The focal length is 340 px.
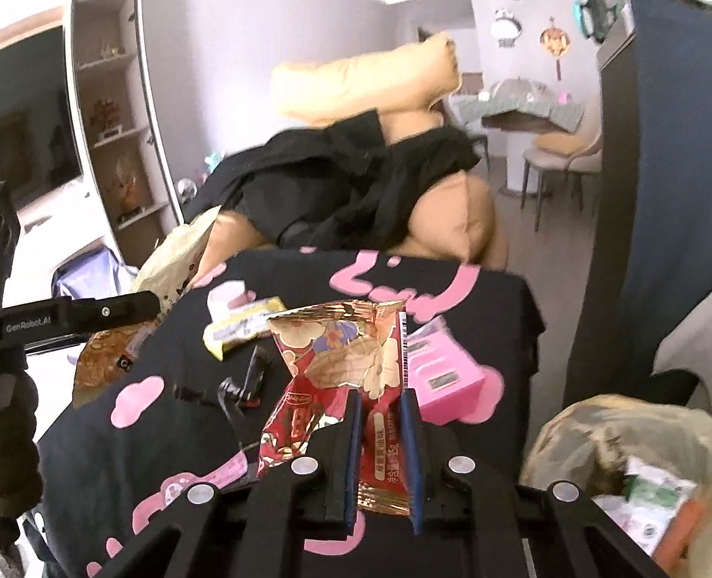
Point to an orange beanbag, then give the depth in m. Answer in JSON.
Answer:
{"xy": [456, 222], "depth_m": 0.524}

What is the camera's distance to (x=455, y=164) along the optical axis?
56.9 centimetres

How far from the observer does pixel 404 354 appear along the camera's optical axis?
12.8 centimetres

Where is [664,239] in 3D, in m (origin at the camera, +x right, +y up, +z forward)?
(0.344, 0.066, 0.261)

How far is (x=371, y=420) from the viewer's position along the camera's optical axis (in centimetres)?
11.9

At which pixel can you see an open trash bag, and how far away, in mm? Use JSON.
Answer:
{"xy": [653, 441], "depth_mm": 192}

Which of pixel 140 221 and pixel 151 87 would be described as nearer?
pixel 151 87

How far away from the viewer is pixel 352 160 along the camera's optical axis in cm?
73.2

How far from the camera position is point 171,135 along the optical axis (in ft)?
5.96

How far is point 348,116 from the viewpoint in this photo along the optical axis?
992 mm

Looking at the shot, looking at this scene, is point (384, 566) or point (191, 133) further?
point (191, 133)

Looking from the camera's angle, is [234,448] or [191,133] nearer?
[234,448]

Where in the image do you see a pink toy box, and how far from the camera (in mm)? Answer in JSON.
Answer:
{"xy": [439, 370], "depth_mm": 271}

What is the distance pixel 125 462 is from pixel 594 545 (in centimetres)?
38.9

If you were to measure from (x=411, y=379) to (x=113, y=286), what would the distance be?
1.78 metres

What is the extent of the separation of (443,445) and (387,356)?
48mm

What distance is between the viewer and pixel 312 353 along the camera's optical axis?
13.6 centimetres

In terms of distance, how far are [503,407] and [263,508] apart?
27.9 cm

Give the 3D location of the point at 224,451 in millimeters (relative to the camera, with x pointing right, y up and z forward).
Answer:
(-127, -150, 276)

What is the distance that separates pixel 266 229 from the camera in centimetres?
72.6
